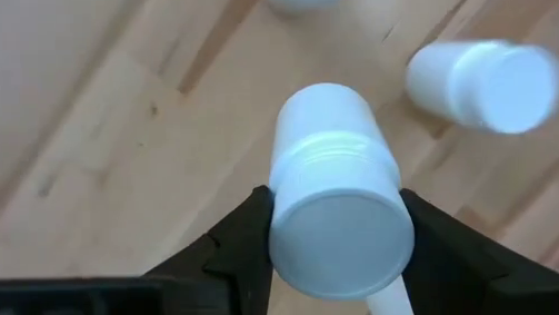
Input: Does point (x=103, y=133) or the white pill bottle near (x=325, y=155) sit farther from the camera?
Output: point (x=103, y=133)
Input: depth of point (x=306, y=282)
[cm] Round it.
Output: 9
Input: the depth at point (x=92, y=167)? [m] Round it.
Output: 0.20
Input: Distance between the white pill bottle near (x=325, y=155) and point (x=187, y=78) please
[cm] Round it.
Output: 12
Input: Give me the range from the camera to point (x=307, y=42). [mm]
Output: 194
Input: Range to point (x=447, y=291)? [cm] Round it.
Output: 7
